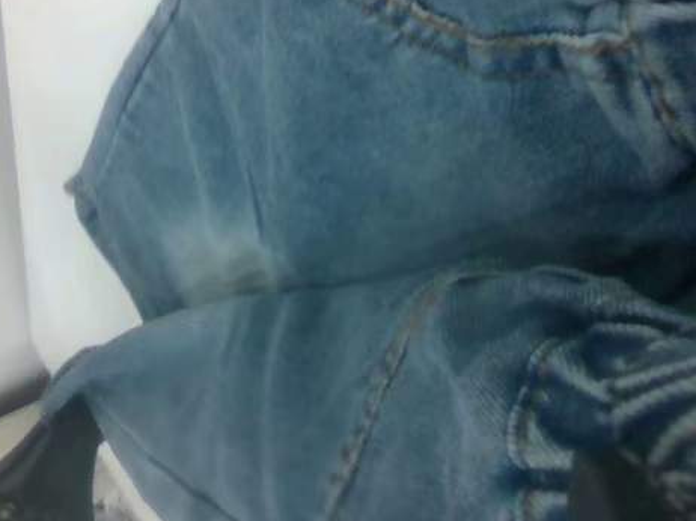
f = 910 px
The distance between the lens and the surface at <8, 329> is thirty-nine inches.
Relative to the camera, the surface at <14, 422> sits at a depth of forty-six inches.
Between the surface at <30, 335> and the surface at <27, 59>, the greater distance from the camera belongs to the surface at <30, 335>.
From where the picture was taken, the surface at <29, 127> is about twenty-five inches away.
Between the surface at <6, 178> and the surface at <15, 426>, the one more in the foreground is the surface at <6, 178>.
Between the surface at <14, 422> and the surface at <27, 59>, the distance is twenty-nine inches.
